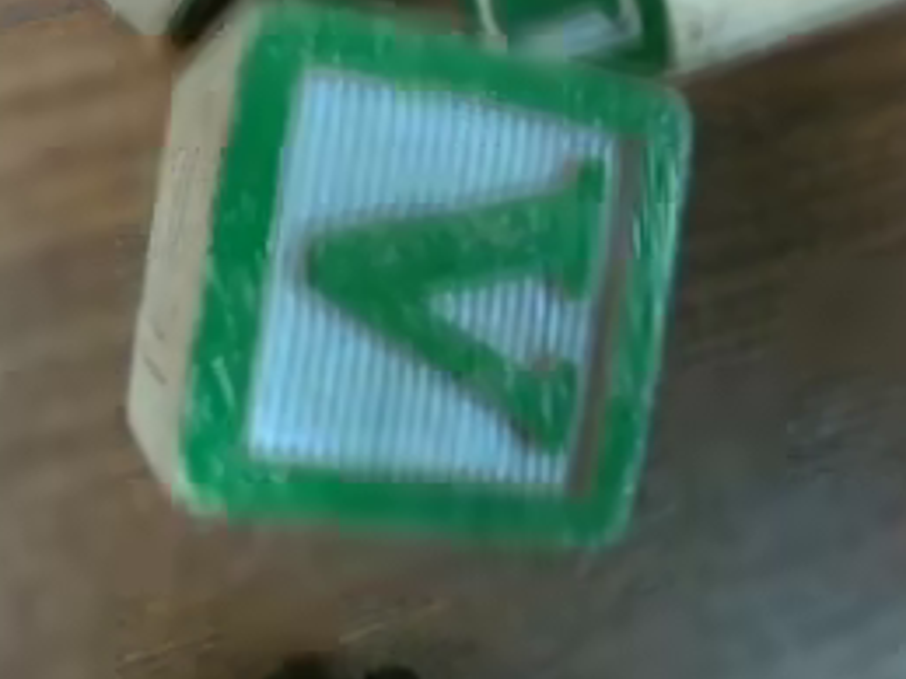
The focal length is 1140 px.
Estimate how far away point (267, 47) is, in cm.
6.5
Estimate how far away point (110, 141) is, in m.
0.093
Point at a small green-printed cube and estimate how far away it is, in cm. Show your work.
Position in the image: (421, 183)
Edges: (370, 521), (447, 34)
Size in pixels = sqrt((447 - 370)**2 + (521 - 34)**2) = 493 px
Actual size ~ 3.0 cm
Depth = focal length * actual size / size in pixels = 1140 * 3.0 / 493 = 6.9 cm
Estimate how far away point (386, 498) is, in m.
0.070
